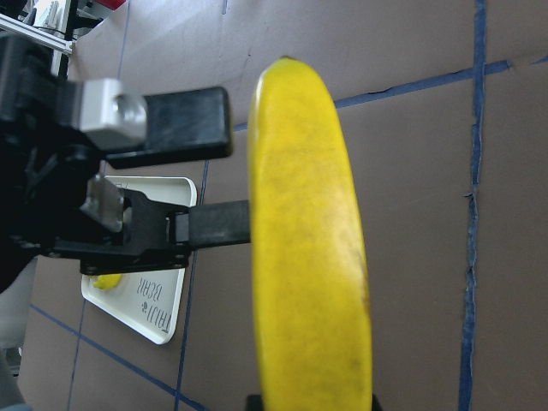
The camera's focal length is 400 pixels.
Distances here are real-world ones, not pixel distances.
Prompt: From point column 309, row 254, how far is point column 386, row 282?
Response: 292 mm

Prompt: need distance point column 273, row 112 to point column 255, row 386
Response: 431 mm

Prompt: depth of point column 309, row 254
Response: 109 mm

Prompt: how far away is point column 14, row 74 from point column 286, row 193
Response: 81 mm

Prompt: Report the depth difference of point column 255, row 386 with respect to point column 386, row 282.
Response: 97 mm

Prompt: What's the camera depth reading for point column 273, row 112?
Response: 124 mm

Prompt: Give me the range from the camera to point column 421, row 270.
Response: 357 mm

